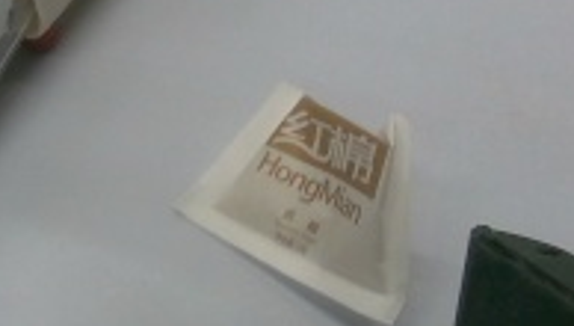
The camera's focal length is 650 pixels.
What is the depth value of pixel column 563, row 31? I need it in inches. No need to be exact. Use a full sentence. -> The camera sees pixel column 563, row 31 at a depth of 9 in.
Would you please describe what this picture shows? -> A small cream-coloured packet with a brown label lies on a pale, plain surface, with a dark object at the lower right and part of something else at the upper left corner.
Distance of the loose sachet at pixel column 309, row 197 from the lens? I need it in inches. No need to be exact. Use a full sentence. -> The distance between the camera and the loose sachet at pixel column 309, row 197 comes out to 7 in.
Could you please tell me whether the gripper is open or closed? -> I can't tell for certain, because only one dark finger-like part is visible at the lower right edge.
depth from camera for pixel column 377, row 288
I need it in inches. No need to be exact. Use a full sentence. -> The z-distance from the camera to pixel column 377, row 288 is 6 in.
